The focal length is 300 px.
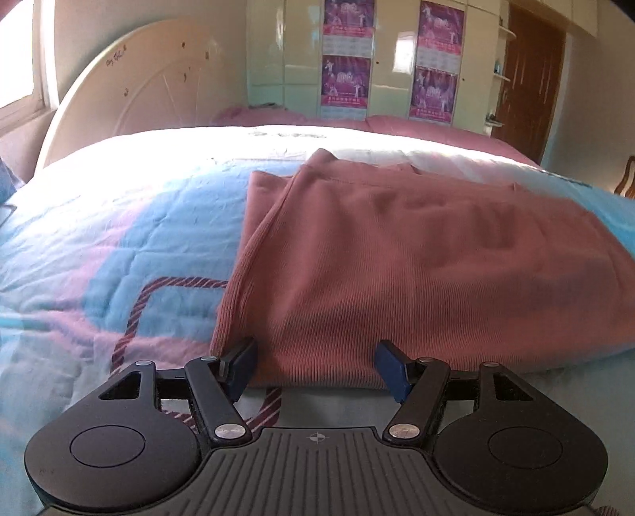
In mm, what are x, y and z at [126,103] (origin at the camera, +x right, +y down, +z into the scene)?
(-641, -568, 701)

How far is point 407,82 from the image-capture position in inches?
79.24

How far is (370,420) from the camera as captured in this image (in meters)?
0.125

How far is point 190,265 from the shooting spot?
0.204 m

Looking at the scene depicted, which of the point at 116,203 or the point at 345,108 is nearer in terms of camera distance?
the point at 116,203

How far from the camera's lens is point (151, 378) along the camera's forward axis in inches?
3.09

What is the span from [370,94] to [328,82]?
14.21 inches

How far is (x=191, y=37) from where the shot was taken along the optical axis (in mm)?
968

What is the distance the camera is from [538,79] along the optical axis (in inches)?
82.32

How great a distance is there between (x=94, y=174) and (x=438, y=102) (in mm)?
2619

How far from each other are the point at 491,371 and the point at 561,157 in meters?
3.974

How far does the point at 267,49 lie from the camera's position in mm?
1838

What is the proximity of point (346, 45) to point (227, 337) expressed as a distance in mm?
2515

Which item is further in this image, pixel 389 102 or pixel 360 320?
pixel 389 102

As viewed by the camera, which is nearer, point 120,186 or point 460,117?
point 120,186

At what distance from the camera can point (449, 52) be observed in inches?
70.68

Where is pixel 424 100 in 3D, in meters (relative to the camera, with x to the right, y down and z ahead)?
(0.883, -1.482, 2.108)

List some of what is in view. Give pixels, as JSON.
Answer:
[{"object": "pink sweater", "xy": [417, 270]}, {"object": "blue-and-pink quilt", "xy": [118, 246]}]
